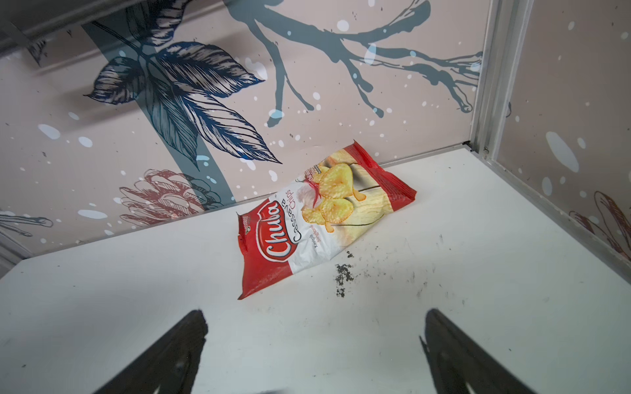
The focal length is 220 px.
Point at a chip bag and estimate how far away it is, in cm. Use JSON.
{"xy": [312, 219], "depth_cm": 33.4}
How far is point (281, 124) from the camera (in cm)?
46.3
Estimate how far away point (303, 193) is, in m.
0.370
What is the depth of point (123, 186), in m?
0.525
